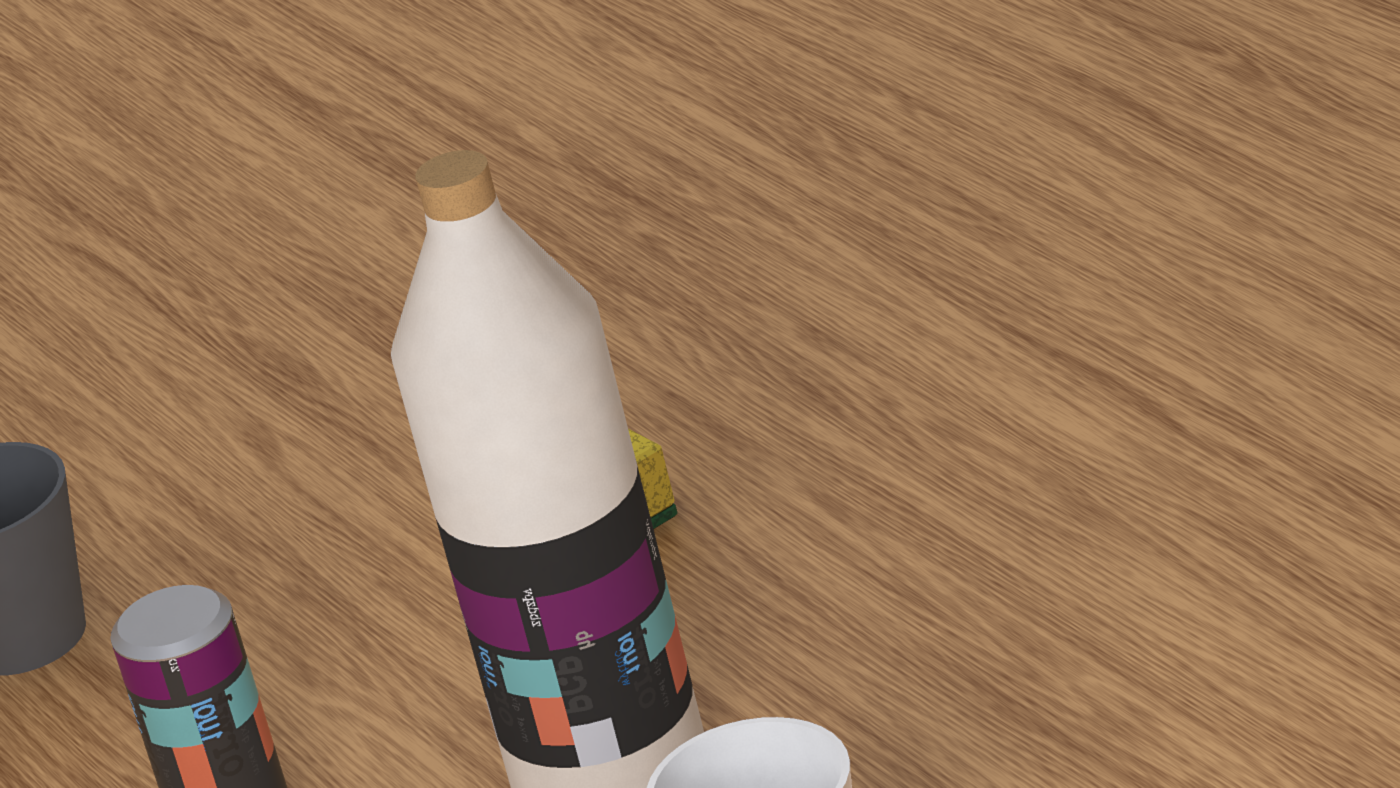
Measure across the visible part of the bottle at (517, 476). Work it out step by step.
True size ≈ 8.6 cm
Edges: (431, 499), (632, 448)
Apparent size = √((632 - 431)² + (499 - 448)²) = 207 px
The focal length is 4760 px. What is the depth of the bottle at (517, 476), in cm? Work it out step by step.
Depth = focal length · true size / apparent size = 4760 · 8.6 / 207 = 197.8 cm
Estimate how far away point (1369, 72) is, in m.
2.487
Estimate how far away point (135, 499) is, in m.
2.373
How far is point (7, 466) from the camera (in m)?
2.278
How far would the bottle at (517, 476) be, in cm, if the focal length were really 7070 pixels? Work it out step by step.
Depth = focal length · true size / apparent size = 7070 · 8.6 / 207 = 293.7 cm
